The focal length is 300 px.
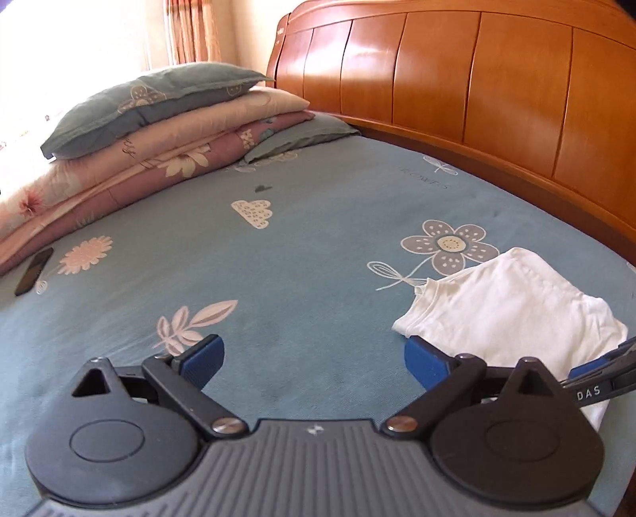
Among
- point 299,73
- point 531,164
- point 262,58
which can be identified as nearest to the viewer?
point 531,164

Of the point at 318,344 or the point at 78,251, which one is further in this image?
the point at 78,251

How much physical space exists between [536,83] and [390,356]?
661 mm

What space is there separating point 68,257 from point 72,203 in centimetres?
18.7

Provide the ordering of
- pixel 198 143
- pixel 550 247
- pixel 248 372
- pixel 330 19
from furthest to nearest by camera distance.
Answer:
pixel 330 19 → pixel 198 143 → pixel 550 247 → pixel 248 372

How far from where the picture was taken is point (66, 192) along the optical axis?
1.836 ft

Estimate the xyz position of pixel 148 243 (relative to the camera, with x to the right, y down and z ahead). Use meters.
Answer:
(-0.323, -0.047, 0.510)

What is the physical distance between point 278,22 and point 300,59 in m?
0.42

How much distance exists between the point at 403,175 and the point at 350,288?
39.9cm

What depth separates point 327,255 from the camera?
0.43 m

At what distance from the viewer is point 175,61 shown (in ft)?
5.18

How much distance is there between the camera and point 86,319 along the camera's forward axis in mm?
356

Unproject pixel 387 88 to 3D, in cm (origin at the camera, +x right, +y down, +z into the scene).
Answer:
(22.7, -56.1, 78.3)

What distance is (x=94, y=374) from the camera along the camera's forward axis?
0.230ft

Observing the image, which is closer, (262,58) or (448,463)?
(448,463)

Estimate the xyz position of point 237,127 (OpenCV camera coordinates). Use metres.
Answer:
(-0.236, -0.431, 0.816)

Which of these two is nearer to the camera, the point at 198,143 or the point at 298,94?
the point at 198,143

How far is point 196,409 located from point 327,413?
0.21 m

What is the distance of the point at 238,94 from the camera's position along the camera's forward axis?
2.566 ft

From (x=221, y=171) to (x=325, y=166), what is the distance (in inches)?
12.11

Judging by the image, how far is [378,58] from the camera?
2.517 feet

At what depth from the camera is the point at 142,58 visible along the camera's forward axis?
1536 mm

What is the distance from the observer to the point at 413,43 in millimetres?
643
